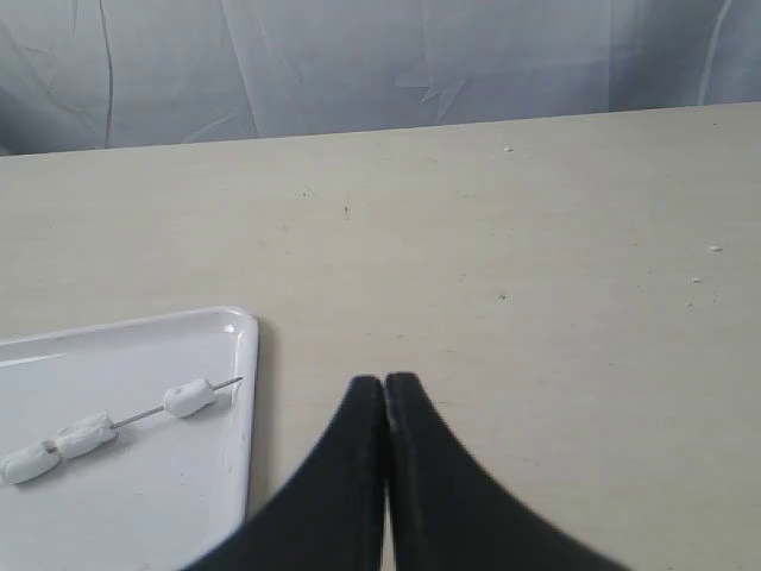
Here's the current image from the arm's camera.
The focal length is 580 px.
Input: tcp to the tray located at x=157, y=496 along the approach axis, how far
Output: 15.0cm.
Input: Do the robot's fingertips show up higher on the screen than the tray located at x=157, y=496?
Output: Yes.
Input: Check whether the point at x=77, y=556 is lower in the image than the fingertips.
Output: Yes.
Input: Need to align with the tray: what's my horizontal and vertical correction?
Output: About 11.6cm left and 15.2cm down.
